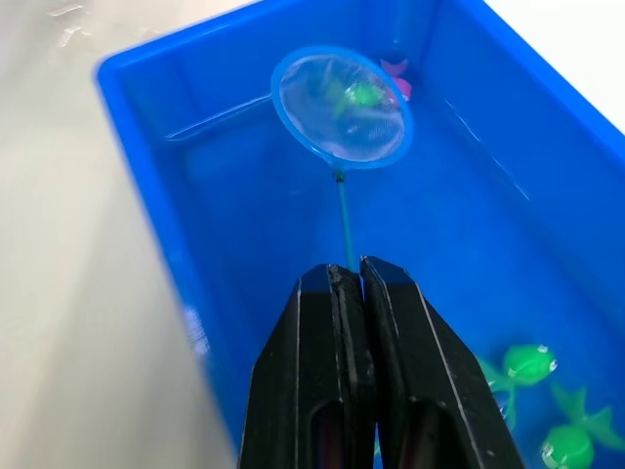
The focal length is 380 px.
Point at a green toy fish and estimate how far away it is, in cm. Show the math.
Location: (528, 363)
Endpoints: (501, 391), (557, 364)
Span in the image = √((557 - 501)² + (391 - 364)²) = 62 px
Real span ≈ 2.8 cm
Distance from the camera = focal length × real span / span in the image = 380 × 2.8 / 62 = 17.2 cm
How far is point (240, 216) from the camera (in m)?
0.208
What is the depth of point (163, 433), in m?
0.175
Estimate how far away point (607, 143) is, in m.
0.150
